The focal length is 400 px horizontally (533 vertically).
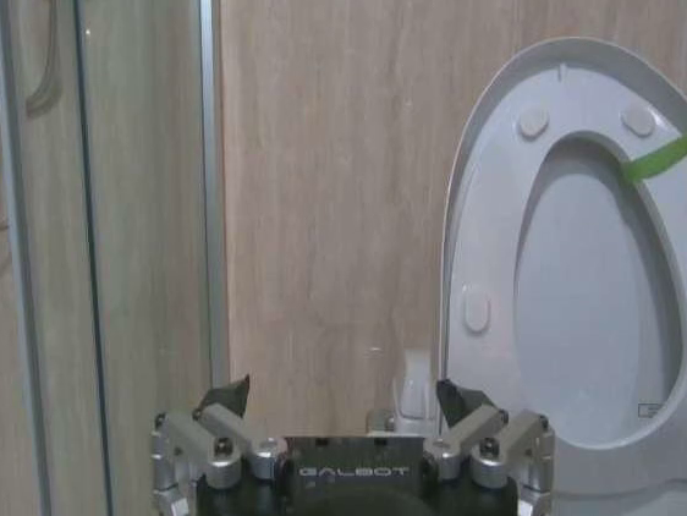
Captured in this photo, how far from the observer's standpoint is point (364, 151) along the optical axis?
33.11 inches

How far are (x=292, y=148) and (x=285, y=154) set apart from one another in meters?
0.019

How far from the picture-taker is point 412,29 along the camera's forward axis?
84.9cm

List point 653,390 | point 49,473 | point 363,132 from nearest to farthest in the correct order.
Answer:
point 49,473 → point 653,390 → point 363,132

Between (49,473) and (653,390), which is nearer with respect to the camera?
(49,473)

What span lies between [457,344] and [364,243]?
0.375 m

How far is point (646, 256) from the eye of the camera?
54.2cm

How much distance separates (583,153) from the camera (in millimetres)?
577

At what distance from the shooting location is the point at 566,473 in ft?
1.718

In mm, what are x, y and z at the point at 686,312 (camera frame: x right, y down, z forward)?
(429, 51, 509)

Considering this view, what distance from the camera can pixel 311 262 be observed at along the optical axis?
0.858 metres

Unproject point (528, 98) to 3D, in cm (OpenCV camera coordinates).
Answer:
(26.5, -17.2, 58.0)

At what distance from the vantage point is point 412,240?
0.849 m

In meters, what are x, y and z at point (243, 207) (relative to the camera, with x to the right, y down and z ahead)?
(-0.218, -0.082, 0.847)

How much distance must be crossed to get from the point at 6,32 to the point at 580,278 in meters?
0.726

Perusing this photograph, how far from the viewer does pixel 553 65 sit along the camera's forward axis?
1.969 ft

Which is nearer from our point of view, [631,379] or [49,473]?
[49,473]

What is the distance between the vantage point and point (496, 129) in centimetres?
57.3

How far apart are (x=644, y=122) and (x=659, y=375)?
0.253 metres

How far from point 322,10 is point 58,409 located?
2.372 feet

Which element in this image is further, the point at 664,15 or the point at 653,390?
the point at 664,15

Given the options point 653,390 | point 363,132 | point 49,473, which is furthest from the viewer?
point 363,132

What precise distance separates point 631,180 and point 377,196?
1.426 ft
